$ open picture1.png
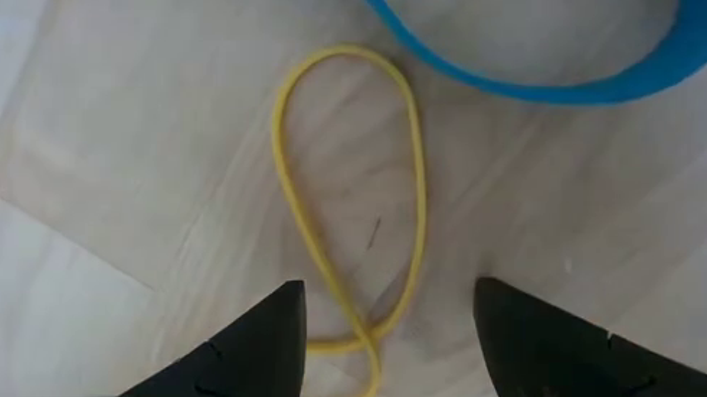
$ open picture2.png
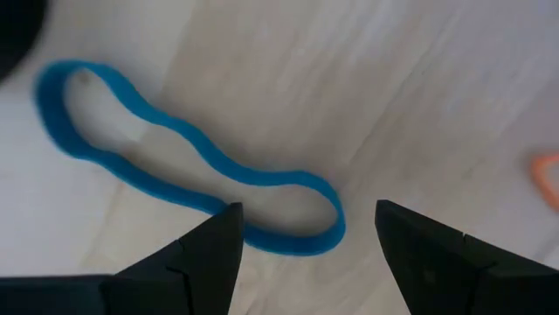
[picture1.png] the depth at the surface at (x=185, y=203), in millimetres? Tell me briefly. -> Approximately 103 mm.
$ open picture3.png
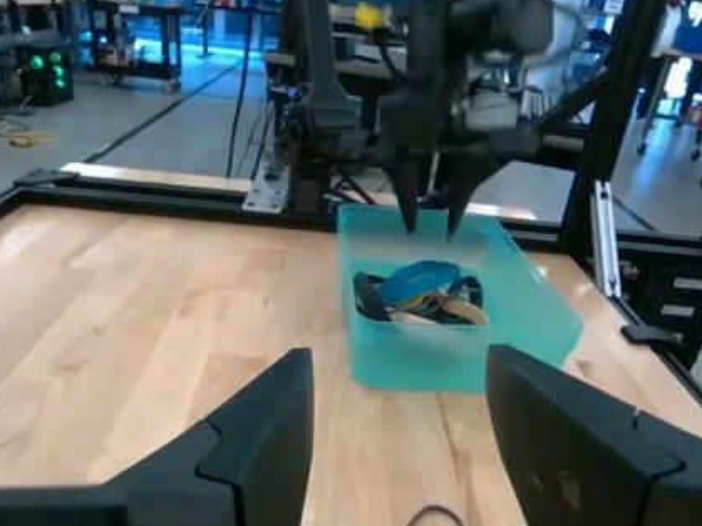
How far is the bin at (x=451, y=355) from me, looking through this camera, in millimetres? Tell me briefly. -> About 420 mm from the camera.
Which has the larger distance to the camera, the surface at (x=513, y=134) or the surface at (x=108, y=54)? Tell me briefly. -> The surface at (x=108, y=54) sits farther back.
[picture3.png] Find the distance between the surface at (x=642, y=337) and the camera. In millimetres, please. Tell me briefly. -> Depth: 539 mm.
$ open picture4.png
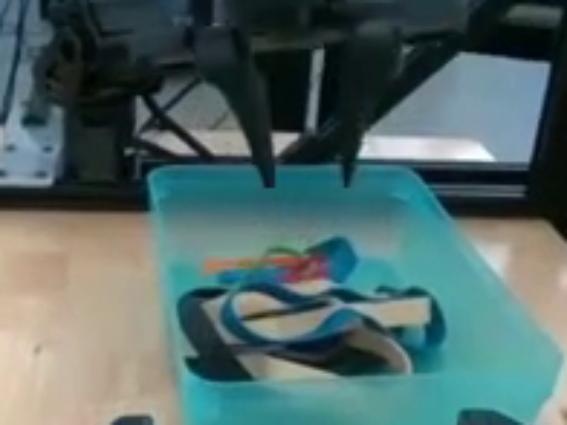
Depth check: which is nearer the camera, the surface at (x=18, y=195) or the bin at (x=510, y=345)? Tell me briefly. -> The bin at (x=510, y=345), by the look of it.
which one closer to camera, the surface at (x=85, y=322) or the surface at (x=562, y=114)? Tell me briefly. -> The surface at (x=85, y=322) is nearer the lens.
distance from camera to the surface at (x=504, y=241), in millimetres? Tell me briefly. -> I'd estimate 724 mm.
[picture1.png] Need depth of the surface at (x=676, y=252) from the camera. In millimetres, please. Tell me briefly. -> Roughly 97 mm.
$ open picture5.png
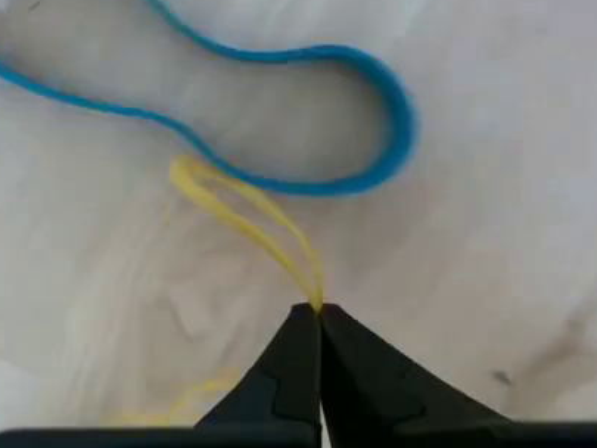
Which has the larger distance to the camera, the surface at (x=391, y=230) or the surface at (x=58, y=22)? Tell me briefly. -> The surface at (x=391, y=230) is further away.
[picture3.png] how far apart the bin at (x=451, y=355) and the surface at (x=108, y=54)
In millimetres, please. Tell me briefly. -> My estimate is 5953 mm.
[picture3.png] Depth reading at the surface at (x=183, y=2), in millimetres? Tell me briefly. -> 5137 mm.
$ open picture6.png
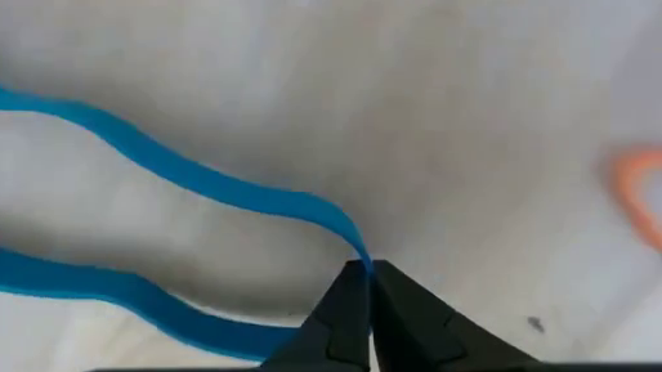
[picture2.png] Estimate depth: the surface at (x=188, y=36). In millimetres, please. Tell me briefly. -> About 125 mm from the camera.
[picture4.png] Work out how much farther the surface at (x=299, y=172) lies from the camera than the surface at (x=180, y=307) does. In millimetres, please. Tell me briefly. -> Close to 173 mm.
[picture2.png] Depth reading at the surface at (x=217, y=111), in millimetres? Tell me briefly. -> The camera is 132 mm from the surface at (x=217, y=111).
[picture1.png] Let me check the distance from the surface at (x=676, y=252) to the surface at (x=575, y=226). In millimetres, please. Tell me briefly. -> approx 22 mm
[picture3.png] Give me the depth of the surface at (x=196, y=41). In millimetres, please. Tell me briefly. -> The surface at (x=196, y=41) sits about 5362 mm away.
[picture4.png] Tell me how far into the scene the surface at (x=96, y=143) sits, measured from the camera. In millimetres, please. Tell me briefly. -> Around 708 mm.
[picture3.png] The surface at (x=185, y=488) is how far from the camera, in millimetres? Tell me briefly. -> 55 mm from the camera.
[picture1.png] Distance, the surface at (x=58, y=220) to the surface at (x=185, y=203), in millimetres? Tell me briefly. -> Roughly 32 mm in a straight line.
